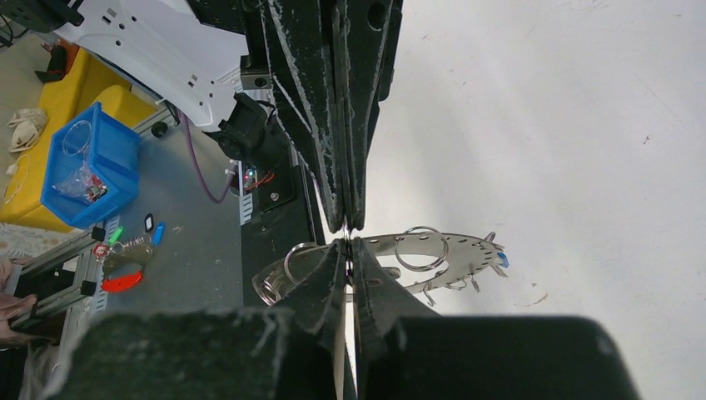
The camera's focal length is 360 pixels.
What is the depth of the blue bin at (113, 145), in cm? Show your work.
Physical span ≈ 24.7 cm
Opposite edges: (55, 213), (127, 127)
Span in pixels = √((127 − 55)² + (213 − 127)²) = 112 px
Distance from the camera = focal length × physical span / span in pixels = 360 × 24.7 / 112 = 79.4 cm
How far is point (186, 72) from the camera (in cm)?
47.4
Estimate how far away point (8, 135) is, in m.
2.394
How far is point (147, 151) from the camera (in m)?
0.862
